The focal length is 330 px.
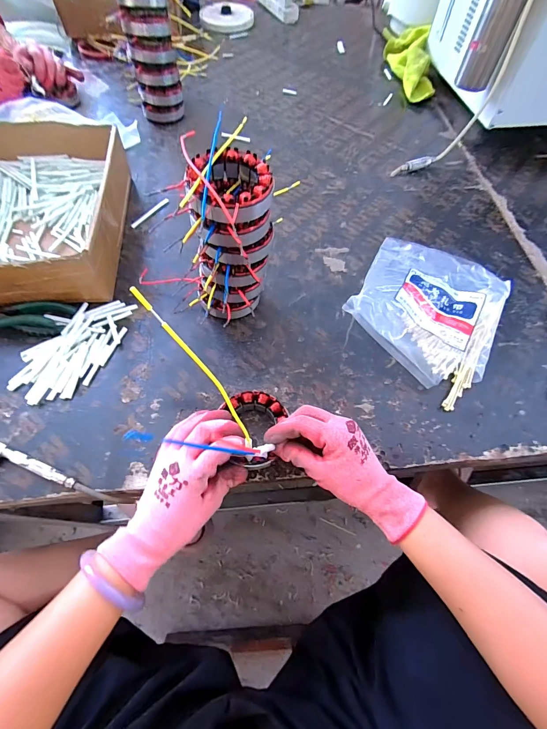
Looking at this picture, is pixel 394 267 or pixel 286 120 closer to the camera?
pixel 394 267

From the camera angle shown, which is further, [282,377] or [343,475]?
[282,377]

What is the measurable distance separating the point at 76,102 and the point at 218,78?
0.35m

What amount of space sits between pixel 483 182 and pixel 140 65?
0.70m

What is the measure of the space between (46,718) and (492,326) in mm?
622

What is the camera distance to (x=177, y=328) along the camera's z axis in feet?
1.54

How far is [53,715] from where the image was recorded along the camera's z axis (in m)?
0.25

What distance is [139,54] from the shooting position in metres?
0.62

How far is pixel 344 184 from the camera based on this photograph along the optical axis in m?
0.64

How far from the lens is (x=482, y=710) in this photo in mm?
291

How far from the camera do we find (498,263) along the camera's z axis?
0.55m

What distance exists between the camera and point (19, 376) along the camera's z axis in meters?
0.41

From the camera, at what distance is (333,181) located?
2.113ft

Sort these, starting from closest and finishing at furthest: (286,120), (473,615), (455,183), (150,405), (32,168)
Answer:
(473,615), (150,405), (32,168), (455,183), (286,120)

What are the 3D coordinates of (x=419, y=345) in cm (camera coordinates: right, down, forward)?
(20.1, -2.6, 45.6)

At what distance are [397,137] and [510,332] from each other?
0.52 m

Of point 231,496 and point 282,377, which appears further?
point 231,496

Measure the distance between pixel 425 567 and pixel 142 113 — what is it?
0.92m

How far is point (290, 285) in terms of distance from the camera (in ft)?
1.68

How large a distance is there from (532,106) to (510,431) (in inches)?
26.21

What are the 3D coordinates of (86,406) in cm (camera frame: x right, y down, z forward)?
(-22.9, 5.2, 40.5)

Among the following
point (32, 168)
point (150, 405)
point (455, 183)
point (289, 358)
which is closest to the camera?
point (150, 405)

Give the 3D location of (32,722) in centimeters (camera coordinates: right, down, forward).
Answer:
(-17.3, 25.7, 23.8)
